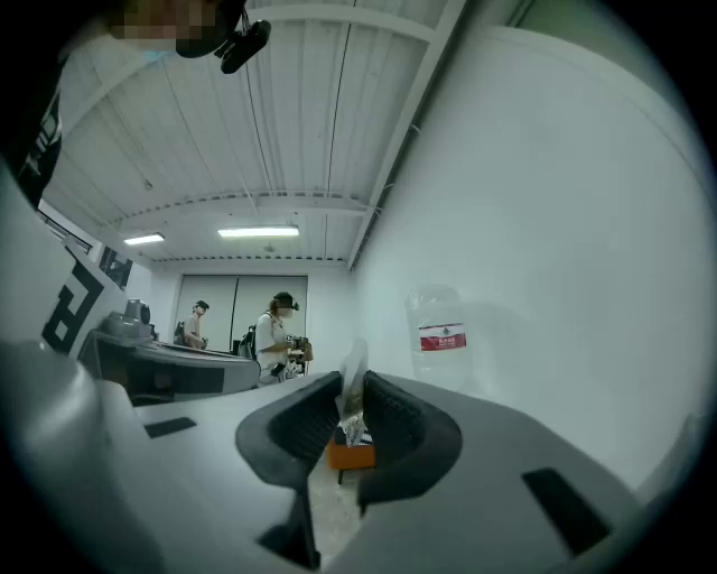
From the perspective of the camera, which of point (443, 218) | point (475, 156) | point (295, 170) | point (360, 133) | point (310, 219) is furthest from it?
point (310, 219)

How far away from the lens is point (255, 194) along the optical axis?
5.947 ft

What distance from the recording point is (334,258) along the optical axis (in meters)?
3.691

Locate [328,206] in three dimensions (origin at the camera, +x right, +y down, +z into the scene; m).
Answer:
(-0.343, -1.034, 1.992)

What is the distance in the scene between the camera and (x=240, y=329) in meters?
3.168

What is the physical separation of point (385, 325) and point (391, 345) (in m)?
0.256

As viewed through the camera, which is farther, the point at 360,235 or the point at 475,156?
the point at 360,235

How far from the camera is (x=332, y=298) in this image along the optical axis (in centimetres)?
345.5

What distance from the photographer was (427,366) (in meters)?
0.629

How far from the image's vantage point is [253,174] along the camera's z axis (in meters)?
1.547

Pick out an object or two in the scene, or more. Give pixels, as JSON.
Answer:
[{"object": "thin pale packet", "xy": [353, 369]}]

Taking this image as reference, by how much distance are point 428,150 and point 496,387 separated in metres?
1.530

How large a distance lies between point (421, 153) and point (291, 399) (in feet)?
5.386

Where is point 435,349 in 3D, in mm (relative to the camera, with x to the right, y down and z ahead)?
(314, 239, 615)

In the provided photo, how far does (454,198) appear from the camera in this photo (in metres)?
0.830

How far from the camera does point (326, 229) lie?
268.7 cm

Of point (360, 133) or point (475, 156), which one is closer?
point (475, 156)

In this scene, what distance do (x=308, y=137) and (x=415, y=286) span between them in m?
1.682
